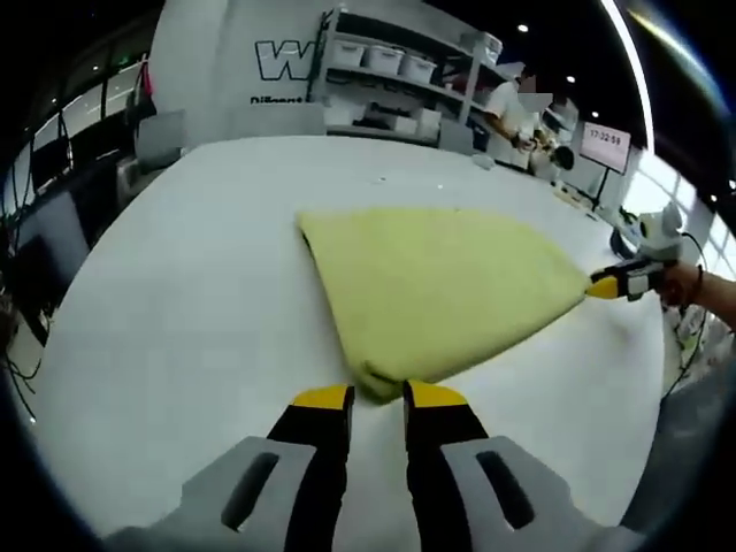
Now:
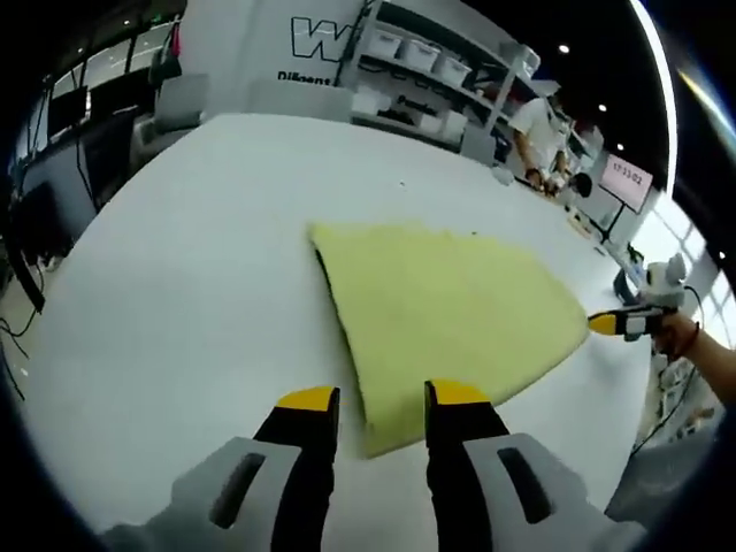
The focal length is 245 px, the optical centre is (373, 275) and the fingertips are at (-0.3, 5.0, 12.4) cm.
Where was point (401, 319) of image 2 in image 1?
[389, 289]
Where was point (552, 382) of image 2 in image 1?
[553, 336]
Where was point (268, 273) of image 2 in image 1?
[259, 265]
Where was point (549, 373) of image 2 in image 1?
[549, 326]
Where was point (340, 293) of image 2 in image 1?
[329, 274]
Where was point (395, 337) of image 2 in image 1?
[383, 307]
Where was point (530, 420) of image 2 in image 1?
[532, 380]
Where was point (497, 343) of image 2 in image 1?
[488, 300]
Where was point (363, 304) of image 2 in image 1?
[351, 280]
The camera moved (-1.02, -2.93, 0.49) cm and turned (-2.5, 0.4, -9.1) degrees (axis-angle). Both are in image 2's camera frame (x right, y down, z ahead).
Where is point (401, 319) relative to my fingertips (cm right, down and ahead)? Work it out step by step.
In image 1: (389, 289)
Lens distortion: small
Corrected for the turn = (389, 289) rotated by (2.5, -0.4, 9.1) degrees = (386, 281)
Shift in y = 281 - 319 = -38 px
Pixels from centre = 281 - 275 = 6 px
Depth = (focal length × move down - pixels from centre × move ahead) / shift = (245 × (-2.93) - 6 × 0.49) / (-38) = (-717.85 - 2.94) / (-38) = -720.79 / (-38) = 19.0 cm
Right of the camera = (x - centre x) × depth / focal length = (401 - 373) × 19.0 / 245 = 2.2 cm
Down from the camera = (y - centre y) × depth / focal length = (319 - 275) × 19.0 / 245 = 3.4 cm
From the fingertips = (right, down, depth) - fingertips = (2.2, 3.4, 19.0) - (-0.3, 5.0, 12.4) = (2.5, -1.6, 6.6) cm
Would closing now pinch that exact spot? no
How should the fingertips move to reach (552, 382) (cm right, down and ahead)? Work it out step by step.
In image 1: (553, 336)
Lens distortion: too large to triangulate
Depth by eye ≈ 18.3 cm
Right of the camera ≈ 18.4 cm
Down from the camera ≈ 10.9 cm
From the fingertips = (right, down, depth) - fingertips = (18.4, 10.9, 18.3) - (-0.3, 5.0, 12.4) = (18.7, 5.9, 5.9) cm
Would closing now pinch that exact spot? no
